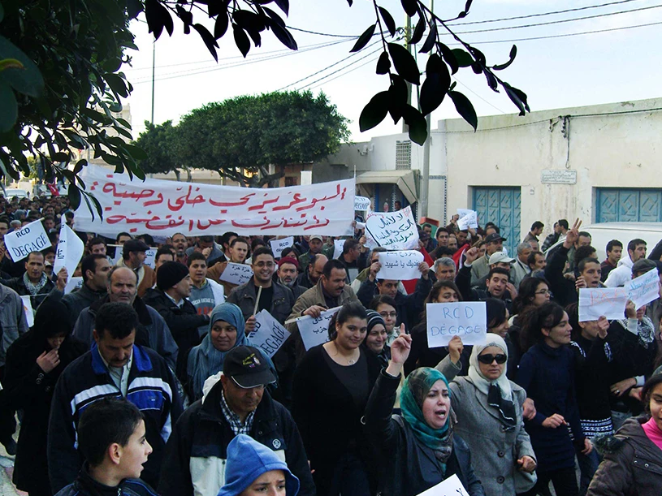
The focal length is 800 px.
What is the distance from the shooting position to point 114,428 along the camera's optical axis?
2985mm

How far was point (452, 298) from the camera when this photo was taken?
243 inches

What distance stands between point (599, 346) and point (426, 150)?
712 inches

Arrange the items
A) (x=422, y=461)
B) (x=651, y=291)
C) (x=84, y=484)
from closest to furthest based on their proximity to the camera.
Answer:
(x=84, y=484)
(x=422, y=461)
(x=651, y=291)

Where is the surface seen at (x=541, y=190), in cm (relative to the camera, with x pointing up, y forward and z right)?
(177, 2458, 645)

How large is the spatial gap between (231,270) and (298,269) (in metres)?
0.76

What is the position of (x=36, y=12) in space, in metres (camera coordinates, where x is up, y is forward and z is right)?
(0.95, 3.29, -1.19)

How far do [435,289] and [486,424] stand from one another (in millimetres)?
1852

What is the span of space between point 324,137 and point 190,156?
8.65 meters

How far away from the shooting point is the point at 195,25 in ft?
9.98

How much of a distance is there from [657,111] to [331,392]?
60.7 feet

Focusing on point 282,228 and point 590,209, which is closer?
point 282,228

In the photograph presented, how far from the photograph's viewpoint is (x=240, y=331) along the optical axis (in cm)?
511

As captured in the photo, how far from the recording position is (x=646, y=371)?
19.0 feet

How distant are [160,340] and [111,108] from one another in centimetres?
164

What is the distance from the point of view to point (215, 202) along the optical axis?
37.6 ft

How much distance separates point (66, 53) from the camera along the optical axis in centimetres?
356

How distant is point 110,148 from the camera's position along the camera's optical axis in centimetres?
401

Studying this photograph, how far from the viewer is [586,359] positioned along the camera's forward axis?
5.63 metres

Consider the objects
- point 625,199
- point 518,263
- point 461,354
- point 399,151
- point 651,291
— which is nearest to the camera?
point 461,354

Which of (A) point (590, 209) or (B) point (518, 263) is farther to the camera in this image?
(A) point (590, 209)

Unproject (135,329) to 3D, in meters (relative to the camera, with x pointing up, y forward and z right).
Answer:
(-0.41, 4.08, -0.99)

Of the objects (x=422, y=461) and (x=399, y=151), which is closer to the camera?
(x=422, y=461)
